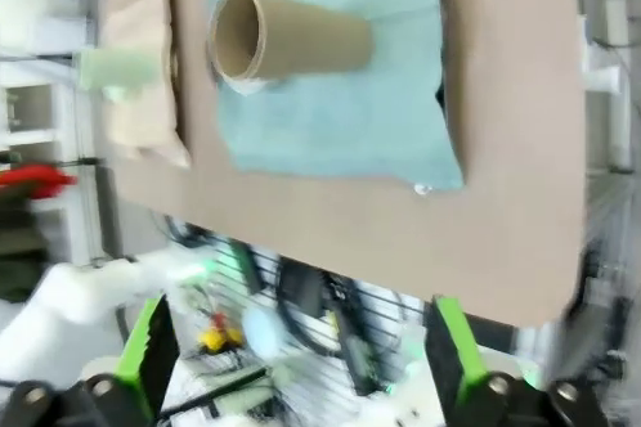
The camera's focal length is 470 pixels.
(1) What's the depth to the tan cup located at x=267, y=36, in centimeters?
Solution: 38.7 cm
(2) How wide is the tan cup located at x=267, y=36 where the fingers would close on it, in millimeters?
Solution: 71 mm
